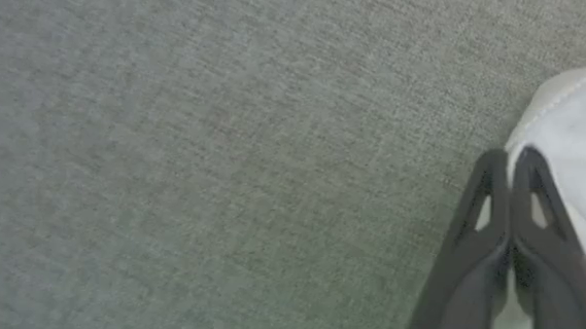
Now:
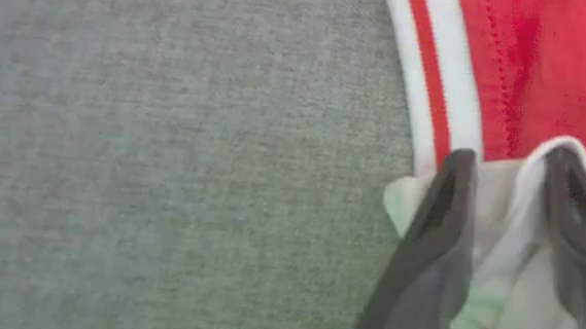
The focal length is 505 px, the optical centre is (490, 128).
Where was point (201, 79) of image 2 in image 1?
out of view
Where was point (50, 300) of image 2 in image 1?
out of view
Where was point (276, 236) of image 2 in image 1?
out of view
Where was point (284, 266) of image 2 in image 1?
out of view
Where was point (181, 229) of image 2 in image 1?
out of view
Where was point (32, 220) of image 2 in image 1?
out of view
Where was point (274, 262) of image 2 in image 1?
out of view
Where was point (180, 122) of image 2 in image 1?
out of view
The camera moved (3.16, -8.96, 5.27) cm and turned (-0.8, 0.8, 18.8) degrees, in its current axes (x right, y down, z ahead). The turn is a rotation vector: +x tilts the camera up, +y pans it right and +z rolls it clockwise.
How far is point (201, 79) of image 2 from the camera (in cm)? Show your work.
Same point in image 1: out of view, so can't triangulate
Estimated depth ≈ 10.9 cm
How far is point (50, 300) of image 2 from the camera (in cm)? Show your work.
Same point in image 1: out of view, so can't triangulate
Estimated depth ≈ 9.3 cm
